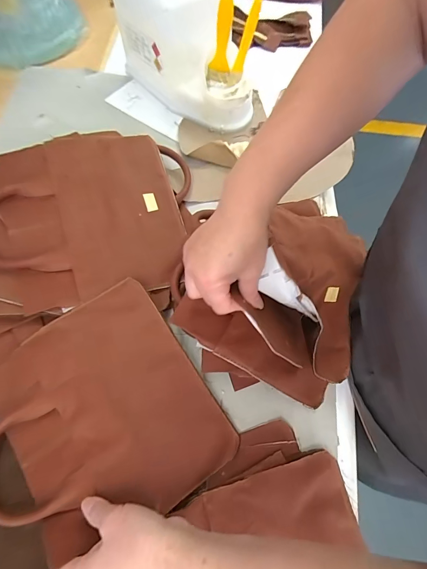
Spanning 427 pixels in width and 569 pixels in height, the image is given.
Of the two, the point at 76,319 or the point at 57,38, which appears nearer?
the point at 76,319

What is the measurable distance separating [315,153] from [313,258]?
19.0 centimetres

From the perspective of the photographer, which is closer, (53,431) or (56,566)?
(56,566)

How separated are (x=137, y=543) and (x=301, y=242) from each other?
0.393 m

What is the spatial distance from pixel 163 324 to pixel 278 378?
0.512 ft

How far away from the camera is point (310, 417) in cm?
39.1

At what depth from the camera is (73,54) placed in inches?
26.07

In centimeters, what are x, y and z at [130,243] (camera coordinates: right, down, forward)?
(-10.7, -5.1, 44.2)

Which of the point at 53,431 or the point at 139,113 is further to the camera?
the point at 139,113

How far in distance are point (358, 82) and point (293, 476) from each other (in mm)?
386

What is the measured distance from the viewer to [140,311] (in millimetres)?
410

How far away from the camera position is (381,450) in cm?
35.0

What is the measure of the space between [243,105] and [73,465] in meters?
0.572

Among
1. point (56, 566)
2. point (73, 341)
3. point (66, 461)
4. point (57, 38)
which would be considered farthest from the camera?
point (57, 38)

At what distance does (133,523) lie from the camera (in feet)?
0.879

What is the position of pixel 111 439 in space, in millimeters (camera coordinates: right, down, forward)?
(-109, 170, 351)

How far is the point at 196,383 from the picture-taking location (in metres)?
0.392

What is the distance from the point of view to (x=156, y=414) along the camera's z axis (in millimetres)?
369

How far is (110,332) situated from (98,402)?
8.1cm

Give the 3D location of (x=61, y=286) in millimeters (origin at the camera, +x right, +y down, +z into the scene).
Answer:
(-190, 5, 427)

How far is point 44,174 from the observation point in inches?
18.27

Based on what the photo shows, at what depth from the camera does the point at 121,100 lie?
62.0 cm

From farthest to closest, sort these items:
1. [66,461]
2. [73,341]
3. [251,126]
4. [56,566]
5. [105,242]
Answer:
[251,126], [105,242], [73,341], [66,461], [56,566]
